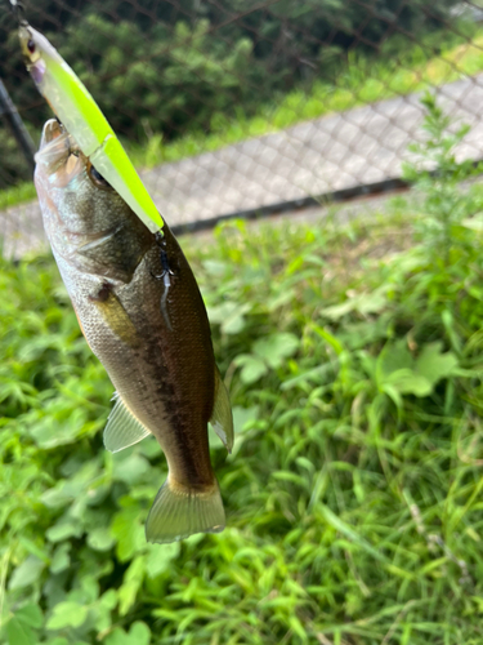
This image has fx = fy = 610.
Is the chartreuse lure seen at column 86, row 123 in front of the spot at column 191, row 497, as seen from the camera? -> yes
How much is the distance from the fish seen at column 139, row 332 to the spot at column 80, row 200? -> As the crow flies, the fish seen at column 139, row 332 to the spot at column 80, row 200 is 8.6 cm.
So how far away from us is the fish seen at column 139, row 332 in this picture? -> The distance from the camera to the fish seen at column 139, row 332 is 35.9 cm.
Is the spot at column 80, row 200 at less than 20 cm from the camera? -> no
